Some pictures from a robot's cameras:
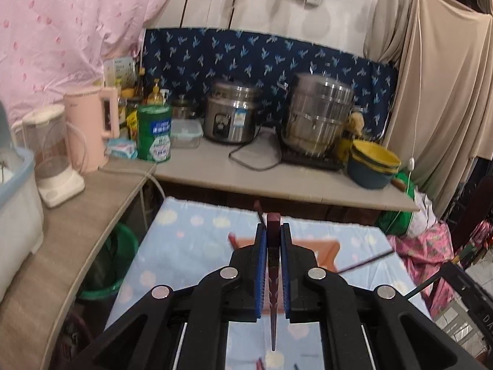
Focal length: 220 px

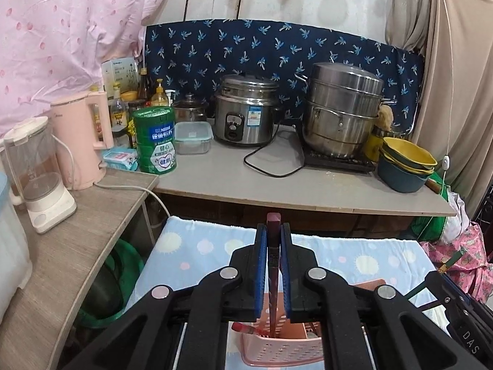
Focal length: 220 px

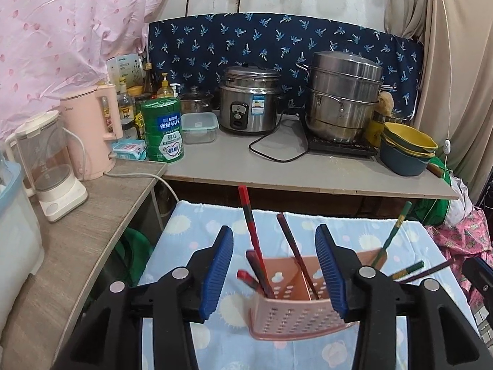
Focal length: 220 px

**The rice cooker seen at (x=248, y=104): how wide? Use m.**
0.226m

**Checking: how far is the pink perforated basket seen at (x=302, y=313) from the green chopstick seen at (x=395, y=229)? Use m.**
0.170m

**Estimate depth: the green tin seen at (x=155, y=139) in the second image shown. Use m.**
0.559m

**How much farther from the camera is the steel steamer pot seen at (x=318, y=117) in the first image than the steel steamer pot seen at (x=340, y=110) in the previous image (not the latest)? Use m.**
0.135m

